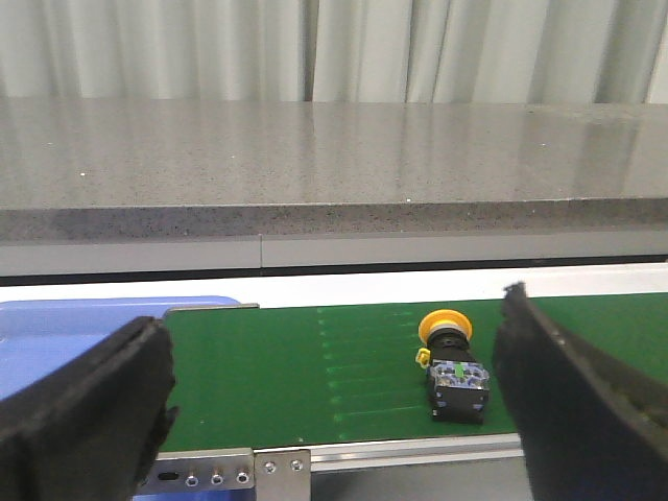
If you measured straight from pixel (185, 44) to pixel (196, 412) with a ruler, what would you get? Tell me briefly.
Approximately 93.2 centimetres.
If you measured straight from pixel (651, 368) to pixel (251, 307) with a ruler, what would you get? Tell me briefly.
Approximately 31.2 centimetres.
If you measured straight from pixel (470, 247) to pixel (636, 317) with a ruler, what would you get? Tell me briefly.
Approximately 22.9 centimetres.
Which is closer to where the photo was taken from, pixel (636, 317) or pixel (196, 412)? Tell me briefly.
Pretty sure it's pixel (196, 412).
